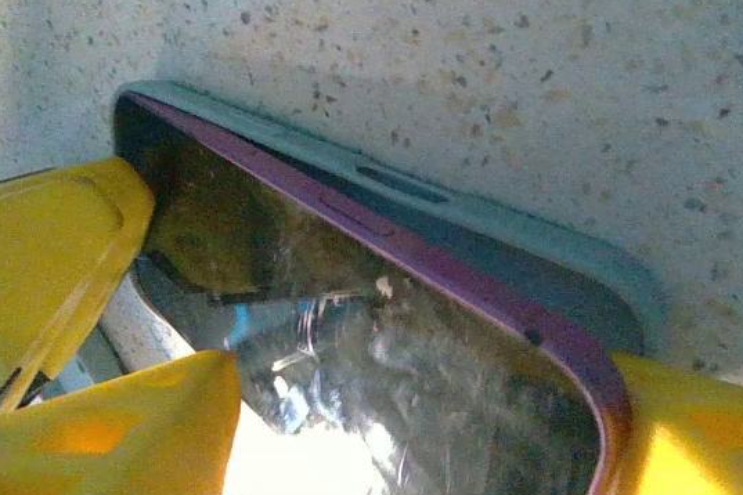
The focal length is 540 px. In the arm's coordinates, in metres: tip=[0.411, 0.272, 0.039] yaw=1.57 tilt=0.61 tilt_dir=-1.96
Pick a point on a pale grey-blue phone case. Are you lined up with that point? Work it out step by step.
Pale grey-blue phone case: at (520, 241)
Going straight down, the gripper lands at: (423, 361)
Error right in the image: about 0.012 m
Error up in the image: about 0.021 m
Image right, in the arm's axes = (cos(yaw), sin(yaw)) = (cos(1.57), sin(1.57)) = (0.001, 1.000)
Image up, in the arm's axes = (-sin(yaw), cos(yaw)) = (-1.000, 0.001)
Move = error right * image right + error up * image up = 0.012 * (0.001, 1.000) + 0.021 * (-1.000, 0.001) = (-0.021, 0.012) m
New position = tip + move = (0.411, 0.272) + (-0.021, 0.012) = (0.390, 0.284) m
Length of the move = sqrt((-0.021)^2 + 0.012^2) = 0.024 m
Lined up (within 0.02 m)? 0.024 >= 0.02, so no
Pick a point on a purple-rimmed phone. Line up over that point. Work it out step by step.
Purple-rimmed phone: at (410, 324)
Going straight down, the gripper lands at: (423, 361)
Error right in the image: about -0.003 m
Error up in the image: about 0.007 m
Image right, in the arm's axes = (cos(yaw), sin(yaw)) = (cos(1.57), sin(1.57)) = (0.001, 1.000)
Image up, in the arm's axes = (-sin(yaw), cos(yaw)) = (-1.000, 0.001)
Move = error right * image right + error up * image up = -0.003 * (0.001, 1.000) + 0.007 * (-1.000, 0.001) = (-0.007, -0.003) m
New position = tip + move = (0.411, 0.272) + (-0.007, -0.003) = (0.404, 0.269) m
Length of the move = sqrt((-0.007)^2 + (-0.003)^2) = 0.008 m
Lined up before moving (within 0.02 m)? 0.008 < 0.02, so yes
